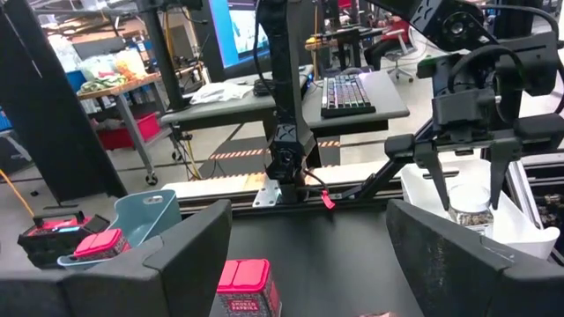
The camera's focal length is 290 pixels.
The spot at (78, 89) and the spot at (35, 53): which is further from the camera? spot at (78, 89)
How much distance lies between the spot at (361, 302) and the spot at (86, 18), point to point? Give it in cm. 539
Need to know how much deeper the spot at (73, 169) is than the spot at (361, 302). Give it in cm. 232
